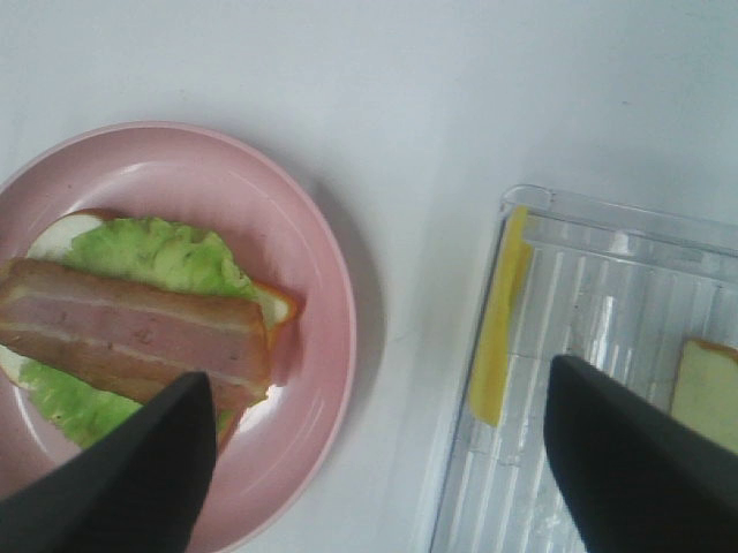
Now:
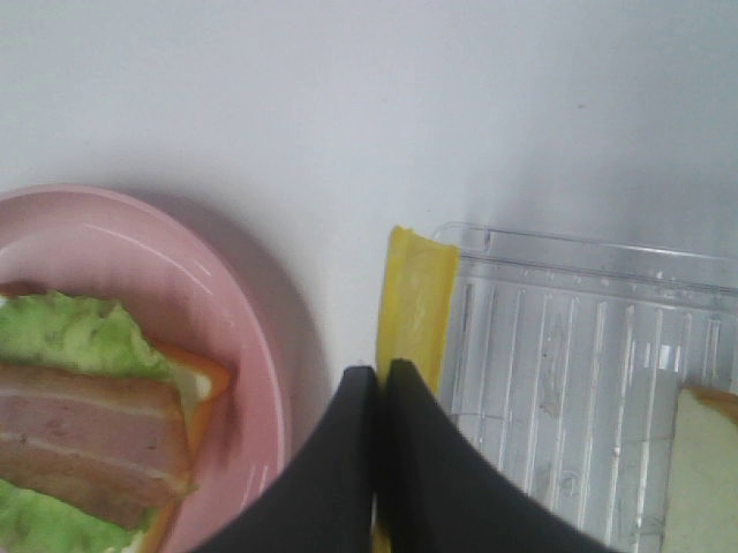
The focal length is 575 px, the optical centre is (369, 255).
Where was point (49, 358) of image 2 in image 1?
[138, 276]
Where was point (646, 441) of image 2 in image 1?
[653, 382]
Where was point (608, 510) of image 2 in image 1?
hidden
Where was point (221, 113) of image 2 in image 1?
[306, 74]
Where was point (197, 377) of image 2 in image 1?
[276, 301]
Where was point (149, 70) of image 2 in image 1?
[242, 29]
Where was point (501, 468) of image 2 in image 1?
[529, 399]
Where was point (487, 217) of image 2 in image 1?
[535, 186]
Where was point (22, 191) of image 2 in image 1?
[129, 123]
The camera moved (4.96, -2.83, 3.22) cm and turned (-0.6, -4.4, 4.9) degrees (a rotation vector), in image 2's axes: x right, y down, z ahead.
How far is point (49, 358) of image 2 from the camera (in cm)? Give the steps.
Same point in image 1: (138, 276)
Lens distortion: small
Corrected for the turn = (138, 276) rotated by (0.6, 4.4, -4.9) degrees = (190, 287)
Disparity in x = 190 - 49 = 141 px
Pixels from centre = 190 - 369 = -179 px
Depth = (focal length * move right - pixels from centre * move ahead) / disparity = (575 * 4.96 - (-179) * 3.22) / 141 = (2852 - (-576.38)) / 141 = 3428.38 / 141 = 24.3 cm
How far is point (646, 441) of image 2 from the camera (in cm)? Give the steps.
Same point in image 1: (653, 382)
Lens distortion: small
Corrected for the turn = (653, 382) rotated by (0.6, 4.4, -4.9) degrees = (720, 353)
Disparity in y = 353 - 441 = -88 px
Pixels from centre = 353 - 255 = 98 px
Depth = (focal length * move down - pixels from centre * move ahead) / disparity = (575 * (-2.83) - 98 * 3.22) / (-88) = (-1627.25 - 315.56) / (-88) = -1942.81 / (-88) = 22.1 cm
